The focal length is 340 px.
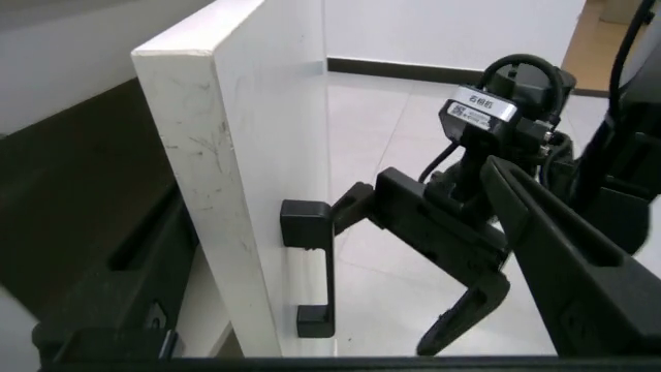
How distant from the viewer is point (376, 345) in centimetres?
69.3
